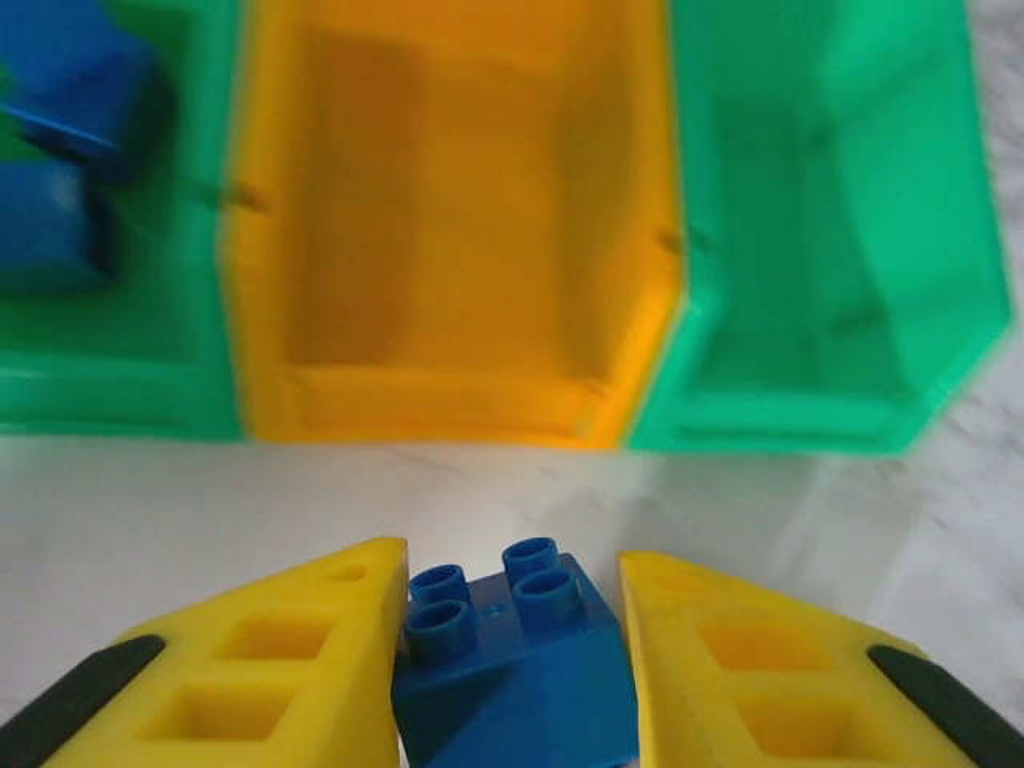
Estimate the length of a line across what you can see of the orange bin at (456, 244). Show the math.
True size ≈ 12.1 cm
Edges: (231, 223), (679, 223)
Size in the image = 679 - 231 = 448 px
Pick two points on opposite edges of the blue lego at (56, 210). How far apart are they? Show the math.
True size ≈ 4.2 cm
Edges: (56, 160), (56, 293)
Size in the image = 293 - 160 = 133 px
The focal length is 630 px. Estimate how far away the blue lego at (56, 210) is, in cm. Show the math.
Distance from the camera = focal length × true size / size in the image = 630 × 4.2 / 133 = 19.9 cm
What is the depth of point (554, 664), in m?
0.081
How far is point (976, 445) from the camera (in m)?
0.291
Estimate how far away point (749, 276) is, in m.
0.275
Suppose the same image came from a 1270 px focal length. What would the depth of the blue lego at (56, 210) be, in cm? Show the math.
Distance from the camera = focal length × true size / size in the image = 1270 × 4.2 / 133 = 40.1 cm
